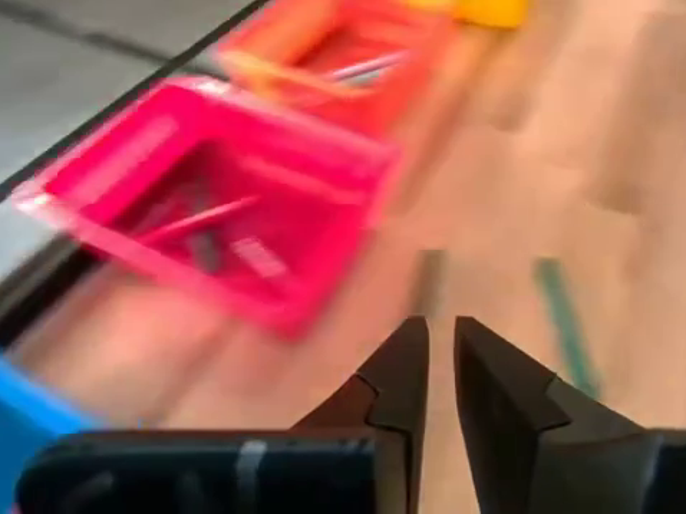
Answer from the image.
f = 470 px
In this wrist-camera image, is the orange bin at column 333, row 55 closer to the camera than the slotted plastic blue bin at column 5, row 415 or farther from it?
farther

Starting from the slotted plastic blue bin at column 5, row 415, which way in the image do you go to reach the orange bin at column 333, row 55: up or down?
up

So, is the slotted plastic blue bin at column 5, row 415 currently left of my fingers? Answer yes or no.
yes

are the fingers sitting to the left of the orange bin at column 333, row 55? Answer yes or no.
no

